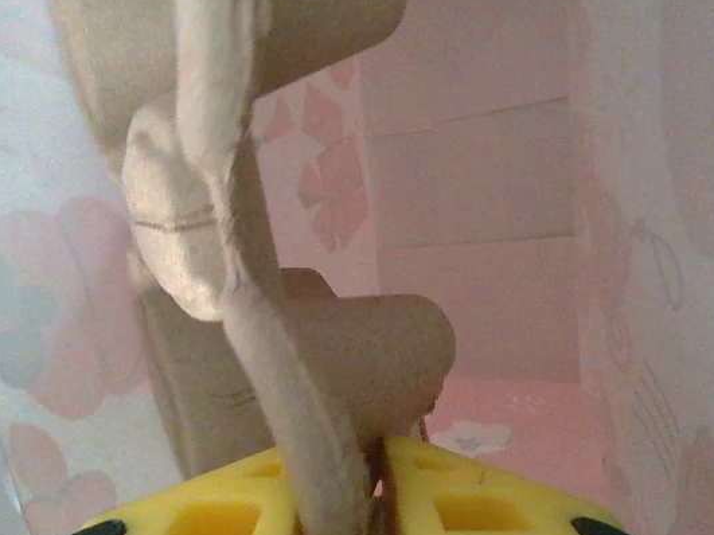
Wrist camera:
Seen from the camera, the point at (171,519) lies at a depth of 2.6 inches.
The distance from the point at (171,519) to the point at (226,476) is 0.4 inches.
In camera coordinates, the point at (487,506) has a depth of 2.8 inches.
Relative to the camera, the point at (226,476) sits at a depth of 3.0 inches.
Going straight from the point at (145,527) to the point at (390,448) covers 1.5 inches.
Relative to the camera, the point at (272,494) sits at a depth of 2.8 inches.
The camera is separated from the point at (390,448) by 3.4 inches.
